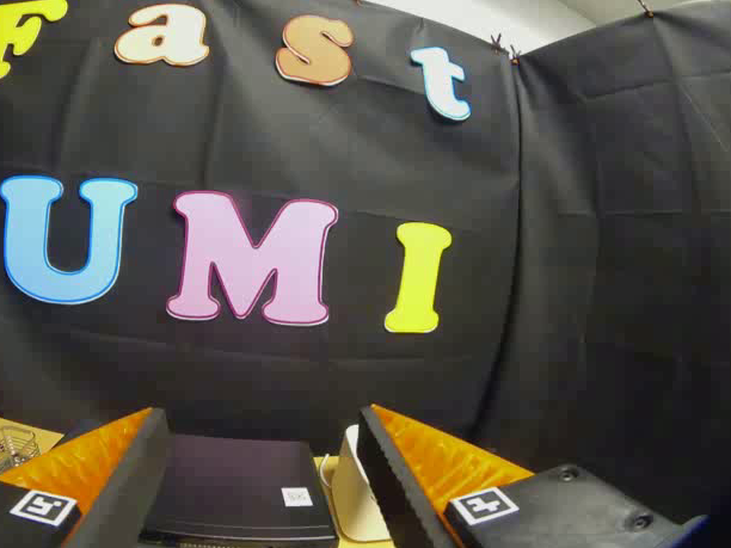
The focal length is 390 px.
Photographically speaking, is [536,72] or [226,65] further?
[536,72]

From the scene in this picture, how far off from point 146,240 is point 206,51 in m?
0.55

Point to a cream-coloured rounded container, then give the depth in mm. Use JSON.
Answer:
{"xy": [357, 500], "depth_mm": 470}

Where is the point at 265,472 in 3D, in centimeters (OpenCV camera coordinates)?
(-9.7, 26.1, 38.3)

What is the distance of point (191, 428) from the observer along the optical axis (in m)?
0.74

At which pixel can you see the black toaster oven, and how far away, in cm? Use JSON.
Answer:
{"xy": [234, 515], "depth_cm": 29.4}

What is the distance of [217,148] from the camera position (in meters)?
0.76

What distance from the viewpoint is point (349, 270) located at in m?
0.88

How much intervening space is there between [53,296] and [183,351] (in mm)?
314

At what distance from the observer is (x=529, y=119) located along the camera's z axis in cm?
112.9

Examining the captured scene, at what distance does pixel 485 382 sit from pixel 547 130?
89.5 centimetres

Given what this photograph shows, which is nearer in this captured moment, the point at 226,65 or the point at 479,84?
the point at 226,65

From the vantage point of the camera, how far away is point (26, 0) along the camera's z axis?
1.622 feet

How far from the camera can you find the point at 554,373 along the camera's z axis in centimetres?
100.8

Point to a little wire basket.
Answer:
(11,449)

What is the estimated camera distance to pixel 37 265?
0.60 metres

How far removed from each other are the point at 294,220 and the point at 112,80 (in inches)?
22.70

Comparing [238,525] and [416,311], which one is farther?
[416,311]

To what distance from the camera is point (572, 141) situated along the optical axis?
1.05 m

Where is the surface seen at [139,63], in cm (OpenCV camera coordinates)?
(-49.3, -56.9, 67.2)
